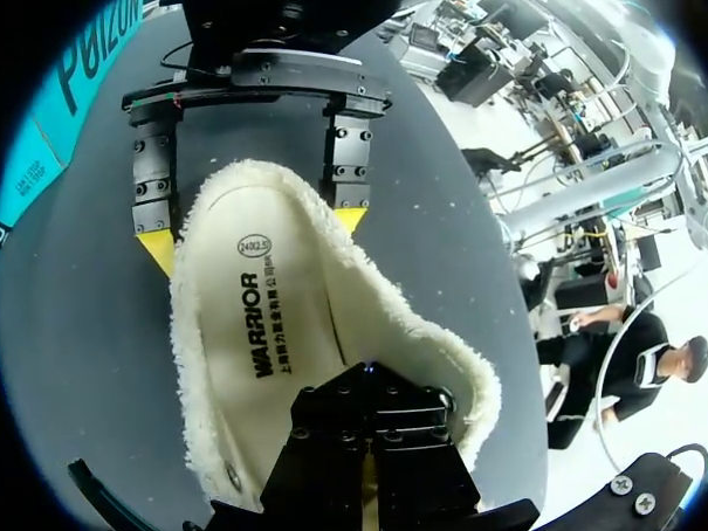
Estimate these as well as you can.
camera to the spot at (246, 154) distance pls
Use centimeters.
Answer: It's about 15.2 cm away.
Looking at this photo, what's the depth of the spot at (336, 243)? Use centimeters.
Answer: The spot at (336, 243) sits about 10.3 cm away.
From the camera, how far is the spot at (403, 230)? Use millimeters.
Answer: The camera is 184 mm from the spot at (403, 230).
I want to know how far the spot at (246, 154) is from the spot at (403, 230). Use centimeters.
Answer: About 13.0 cm.
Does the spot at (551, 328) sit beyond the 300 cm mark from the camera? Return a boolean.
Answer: false
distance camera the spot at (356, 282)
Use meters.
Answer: 0.100 m.
